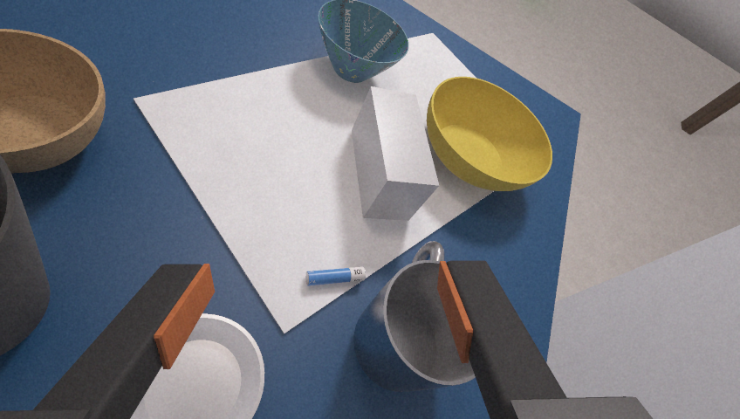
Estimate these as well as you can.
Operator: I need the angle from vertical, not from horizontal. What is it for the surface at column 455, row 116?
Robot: 49 deg
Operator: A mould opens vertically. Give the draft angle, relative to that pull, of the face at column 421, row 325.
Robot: 90 deg
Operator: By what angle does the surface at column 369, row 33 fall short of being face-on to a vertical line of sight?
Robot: 60 deg
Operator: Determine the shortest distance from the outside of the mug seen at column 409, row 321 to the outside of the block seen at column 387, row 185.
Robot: 41 mm
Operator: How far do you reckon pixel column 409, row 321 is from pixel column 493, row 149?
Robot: 235 mm
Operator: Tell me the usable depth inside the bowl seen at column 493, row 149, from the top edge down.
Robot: 44 mm
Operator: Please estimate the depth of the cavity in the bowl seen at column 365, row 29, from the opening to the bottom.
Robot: 44 mm
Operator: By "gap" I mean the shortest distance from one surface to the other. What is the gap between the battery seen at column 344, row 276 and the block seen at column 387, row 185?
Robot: 48 mm
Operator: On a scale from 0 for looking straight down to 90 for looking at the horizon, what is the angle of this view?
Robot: 37 deg
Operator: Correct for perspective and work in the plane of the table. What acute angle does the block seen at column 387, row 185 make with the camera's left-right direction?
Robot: 82 deg
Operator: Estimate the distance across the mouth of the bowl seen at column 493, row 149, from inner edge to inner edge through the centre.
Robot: 134 mm
